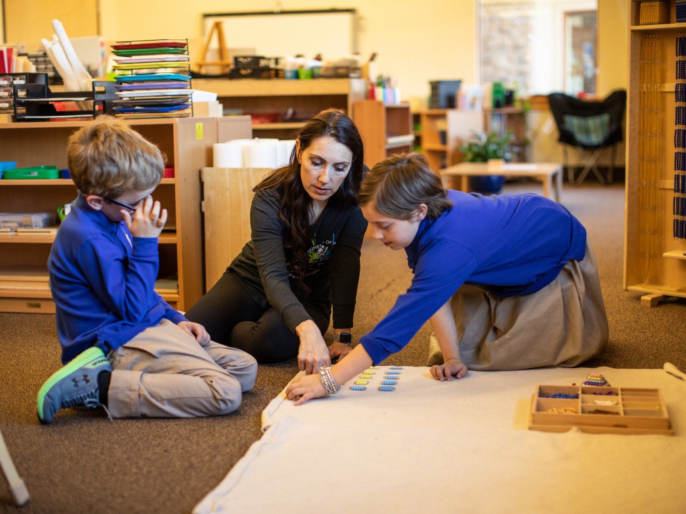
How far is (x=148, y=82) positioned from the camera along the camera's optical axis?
9.00ft

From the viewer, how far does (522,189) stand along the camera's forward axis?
7488mm

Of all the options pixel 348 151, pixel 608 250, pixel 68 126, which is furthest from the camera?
pixel 608 250

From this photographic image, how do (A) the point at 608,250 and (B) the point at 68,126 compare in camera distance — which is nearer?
(B) the point at 68,126

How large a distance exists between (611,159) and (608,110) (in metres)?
0.69

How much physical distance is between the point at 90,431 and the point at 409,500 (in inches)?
32.9

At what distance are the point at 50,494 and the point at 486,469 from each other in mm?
867

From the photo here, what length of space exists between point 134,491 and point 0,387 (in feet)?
2.84

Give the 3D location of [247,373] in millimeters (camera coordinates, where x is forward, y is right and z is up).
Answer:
(1933, -262, -320)

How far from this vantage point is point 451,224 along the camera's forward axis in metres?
1.76

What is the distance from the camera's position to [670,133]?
9.16 ft

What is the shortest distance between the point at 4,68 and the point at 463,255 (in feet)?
7.58

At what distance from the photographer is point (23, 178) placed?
9.17ft

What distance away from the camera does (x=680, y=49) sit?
2.71 metres

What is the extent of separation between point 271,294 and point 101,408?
536 millimetres

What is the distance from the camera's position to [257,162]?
2.72m

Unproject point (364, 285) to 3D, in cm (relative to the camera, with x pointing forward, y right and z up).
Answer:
(334, 10, -14)

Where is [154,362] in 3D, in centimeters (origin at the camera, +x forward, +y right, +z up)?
(175, -47, -26)

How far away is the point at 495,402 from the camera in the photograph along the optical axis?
1.76m

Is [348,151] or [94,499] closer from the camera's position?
[94,499]

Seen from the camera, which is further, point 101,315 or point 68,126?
point 68,126

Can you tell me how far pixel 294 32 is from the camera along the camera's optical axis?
830 cm

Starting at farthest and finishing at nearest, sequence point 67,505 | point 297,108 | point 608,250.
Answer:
point 297,108 > point 608,250 > point 67,505
